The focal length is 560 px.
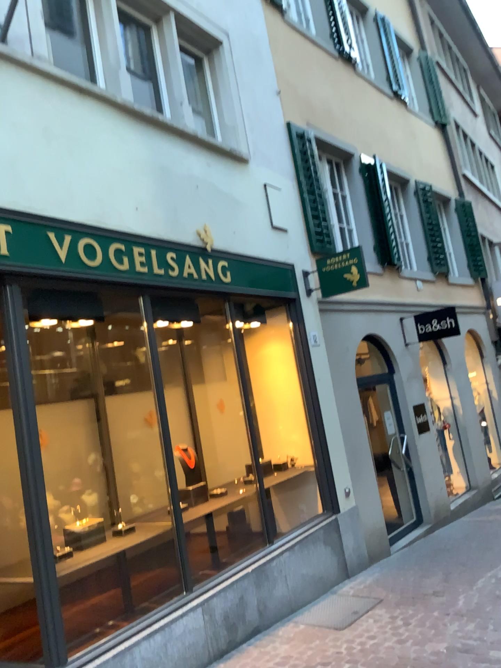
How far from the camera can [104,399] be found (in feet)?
15.0

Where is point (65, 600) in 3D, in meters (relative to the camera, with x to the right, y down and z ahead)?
(-1.25, 1.86, 3.81)

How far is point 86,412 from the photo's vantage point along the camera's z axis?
177 inches

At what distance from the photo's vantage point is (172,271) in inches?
178

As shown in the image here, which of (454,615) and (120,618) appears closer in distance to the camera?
(120,618)

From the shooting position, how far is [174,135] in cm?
490

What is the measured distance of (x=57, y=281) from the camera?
361cm

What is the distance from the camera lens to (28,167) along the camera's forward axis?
3543mm

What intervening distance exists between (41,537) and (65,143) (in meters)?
2.55

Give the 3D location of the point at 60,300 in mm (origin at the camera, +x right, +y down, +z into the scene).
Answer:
(-1262, -178, 3725)

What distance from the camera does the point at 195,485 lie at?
4.78 m

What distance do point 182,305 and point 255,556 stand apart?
7.14 ft

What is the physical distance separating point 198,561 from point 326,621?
3.69ft

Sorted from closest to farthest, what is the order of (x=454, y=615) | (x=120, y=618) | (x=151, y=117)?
(x=120, y=618) → (x=454, y=615) → (x=151, y=117)

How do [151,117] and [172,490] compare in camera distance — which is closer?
[172,490]

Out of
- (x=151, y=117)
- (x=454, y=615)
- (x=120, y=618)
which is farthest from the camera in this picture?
(x=151, y=117)

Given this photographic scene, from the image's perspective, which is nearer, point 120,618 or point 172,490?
point 120,618

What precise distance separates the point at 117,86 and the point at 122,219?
3.83 feet

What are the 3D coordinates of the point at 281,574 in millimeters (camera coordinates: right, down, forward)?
(281, 2136, 4824)

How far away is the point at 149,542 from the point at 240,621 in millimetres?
980

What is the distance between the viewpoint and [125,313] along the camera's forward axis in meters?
4.19

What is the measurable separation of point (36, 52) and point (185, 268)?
1869 millimetres

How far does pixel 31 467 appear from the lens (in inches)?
125
